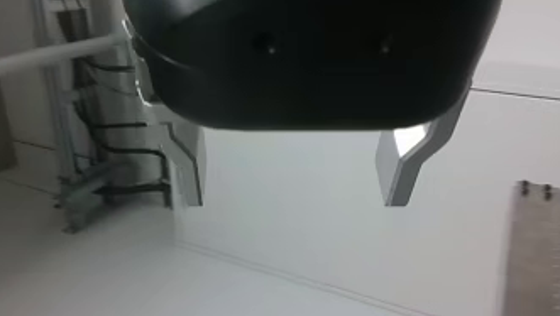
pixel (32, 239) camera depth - 185 centimeters
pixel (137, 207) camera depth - 209 centimeters
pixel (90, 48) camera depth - 170 centimeters
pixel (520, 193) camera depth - 76 centimeters
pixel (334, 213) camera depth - 151 centimeters
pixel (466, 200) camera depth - 134 centimeters
